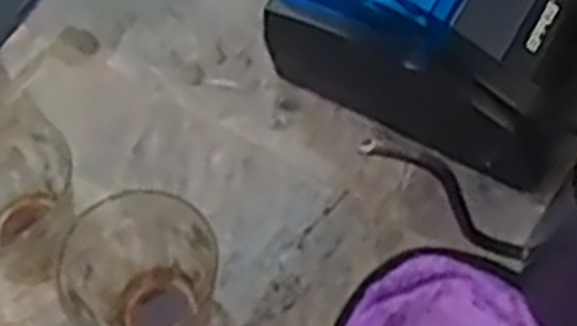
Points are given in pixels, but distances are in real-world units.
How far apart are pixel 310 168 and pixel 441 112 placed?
0.295ft

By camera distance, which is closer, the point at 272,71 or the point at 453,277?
the point at 453,277

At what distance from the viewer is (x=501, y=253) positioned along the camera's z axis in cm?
59.0

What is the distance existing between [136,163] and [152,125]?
2.6 centimetres

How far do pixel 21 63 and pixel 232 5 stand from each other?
0.450ft

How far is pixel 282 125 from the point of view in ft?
2.140

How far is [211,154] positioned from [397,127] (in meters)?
0.112

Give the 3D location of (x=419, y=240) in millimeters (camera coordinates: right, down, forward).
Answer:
(75, 45, 621)

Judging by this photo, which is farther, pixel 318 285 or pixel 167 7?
pixel 167 7

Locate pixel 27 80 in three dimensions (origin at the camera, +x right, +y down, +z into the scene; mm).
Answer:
(-160, -51, 678)

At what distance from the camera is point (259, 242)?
62.5cm

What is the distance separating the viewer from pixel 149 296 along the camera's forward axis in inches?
23.79

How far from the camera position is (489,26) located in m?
0.627

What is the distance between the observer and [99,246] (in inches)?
23.72

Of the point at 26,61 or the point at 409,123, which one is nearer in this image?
the point at 409,123

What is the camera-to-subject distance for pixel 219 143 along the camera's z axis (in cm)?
65.3

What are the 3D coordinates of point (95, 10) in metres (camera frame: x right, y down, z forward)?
(-0.125, -0.099, 0.703)

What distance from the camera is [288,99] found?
26.18 inches

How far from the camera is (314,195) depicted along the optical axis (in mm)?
633

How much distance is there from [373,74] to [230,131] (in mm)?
102
